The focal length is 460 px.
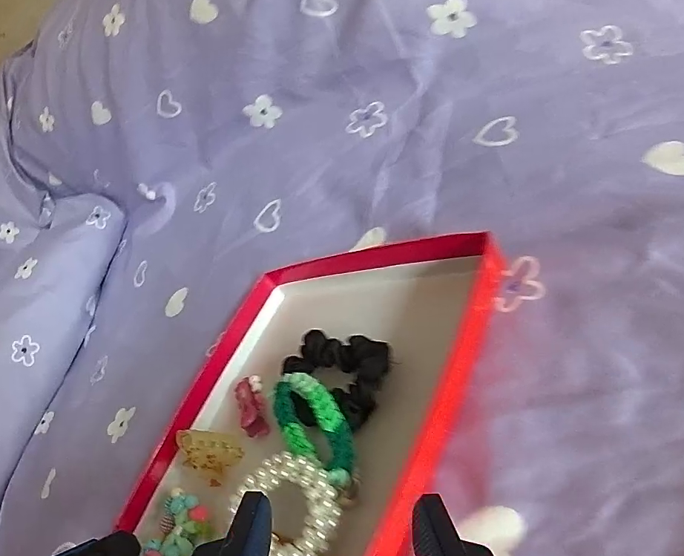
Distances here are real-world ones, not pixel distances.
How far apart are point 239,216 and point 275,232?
76mm

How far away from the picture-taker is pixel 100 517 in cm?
31.9

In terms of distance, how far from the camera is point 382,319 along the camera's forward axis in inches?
11.73

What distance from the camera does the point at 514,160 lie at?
0.317 m

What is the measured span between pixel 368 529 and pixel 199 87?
0.516 metres

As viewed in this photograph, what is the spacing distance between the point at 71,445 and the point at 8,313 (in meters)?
0.257

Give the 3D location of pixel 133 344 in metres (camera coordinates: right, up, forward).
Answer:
(-0.248, -0.071, 0.502)

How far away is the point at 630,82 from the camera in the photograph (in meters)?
0.294

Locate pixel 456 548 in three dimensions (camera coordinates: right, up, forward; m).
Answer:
(0.025, -0.055, 0.080)

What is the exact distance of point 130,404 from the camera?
0.418 meters

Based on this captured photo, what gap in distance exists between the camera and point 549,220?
265 millimetres

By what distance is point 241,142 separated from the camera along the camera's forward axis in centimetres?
54.5

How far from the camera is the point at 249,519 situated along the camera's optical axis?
0.095 metres

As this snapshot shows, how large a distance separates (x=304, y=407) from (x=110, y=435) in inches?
10.85

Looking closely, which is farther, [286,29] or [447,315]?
[286,29]

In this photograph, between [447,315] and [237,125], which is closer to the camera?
[447,315]

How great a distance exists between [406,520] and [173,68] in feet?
1.804

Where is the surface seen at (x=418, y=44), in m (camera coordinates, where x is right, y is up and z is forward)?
(0.073, 0.233, 0.403)

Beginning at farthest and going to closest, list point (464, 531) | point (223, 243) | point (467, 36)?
point (223, 243) > point (467, 36) > point (464, 531)

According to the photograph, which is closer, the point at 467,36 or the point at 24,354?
the point at 467,36

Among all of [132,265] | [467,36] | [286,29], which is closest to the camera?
[467,36]

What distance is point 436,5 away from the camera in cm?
37.8

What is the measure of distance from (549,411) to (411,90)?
1.131 feet
